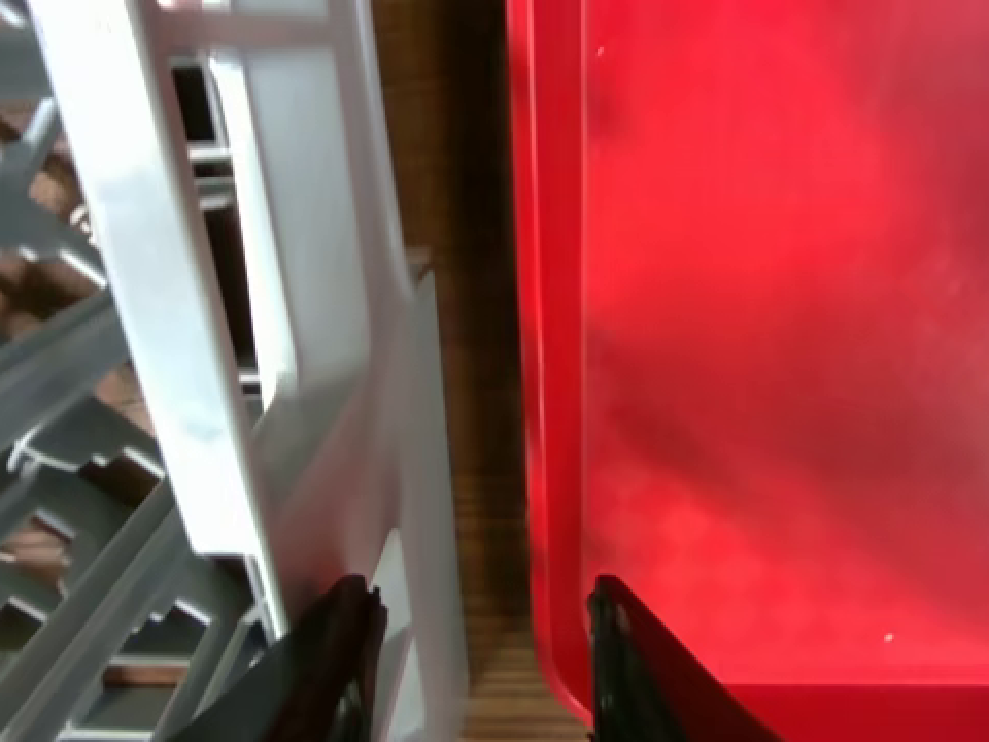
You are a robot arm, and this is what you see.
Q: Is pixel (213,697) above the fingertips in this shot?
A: No.
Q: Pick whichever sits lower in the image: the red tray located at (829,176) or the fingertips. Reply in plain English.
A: In the image, the fingertips appear lower than the red tray located at (829,176).
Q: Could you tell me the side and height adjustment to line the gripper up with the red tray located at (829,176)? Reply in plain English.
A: It needs 78 mm right and 46 mm up.
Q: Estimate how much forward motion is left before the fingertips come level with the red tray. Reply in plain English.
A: Still 84 mm.
